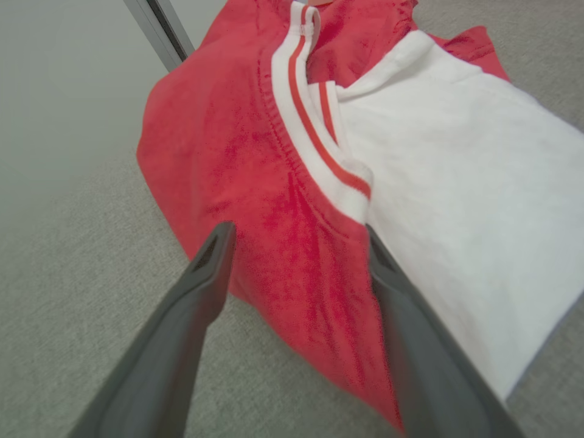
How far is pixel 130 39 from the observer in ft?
1.570

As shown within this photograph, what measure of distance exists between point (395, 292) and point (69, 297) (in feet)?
0.510

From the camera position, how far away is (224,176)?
132 millimetres

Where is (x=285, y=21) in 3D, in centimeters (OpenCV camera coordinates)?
(-0.4, -11.5, 16.8)

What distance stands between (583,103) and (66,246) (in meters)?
0.282

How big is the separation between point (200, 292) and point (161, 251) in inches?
3.30

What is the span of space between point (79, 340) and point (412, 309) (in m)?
0.139

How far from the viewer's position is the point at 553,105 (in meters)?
0.133

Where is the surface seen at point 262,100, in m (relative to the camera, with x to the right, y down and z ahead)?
(-0.013, -0.052, 0.130)

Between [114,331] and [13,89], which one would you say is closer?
[114,331]

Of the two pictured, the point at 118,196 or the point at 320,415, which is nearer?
the point at 320,415

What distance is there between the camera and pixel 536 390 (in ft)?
0.268

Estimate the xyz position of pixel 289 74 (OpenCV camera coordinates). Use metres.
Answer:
(-0.001, -0.066, 0.134)

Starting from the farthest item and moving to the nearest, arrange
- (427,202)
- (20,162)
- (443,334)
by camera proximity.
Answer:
(20,162)
(427,202)
(443,334)

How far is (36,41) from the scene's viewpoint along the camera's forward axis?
420 mm

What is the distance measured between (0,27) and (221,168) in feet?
1.690

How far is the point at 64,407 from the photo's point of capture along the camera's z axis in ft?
0.374

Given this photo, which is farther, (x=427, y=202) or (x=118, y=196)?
(x=118, y=196)

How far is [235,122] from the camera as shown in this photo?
13.4cm

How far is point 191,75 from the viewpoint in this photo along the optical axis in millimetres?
165

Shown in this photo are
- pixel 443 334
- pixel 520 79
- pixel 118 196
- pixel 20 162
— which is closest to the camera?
pixel 443 334

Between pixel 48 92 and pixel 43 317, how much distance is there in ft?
1.583

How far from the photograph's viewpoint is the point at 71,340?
13.1 centimetres
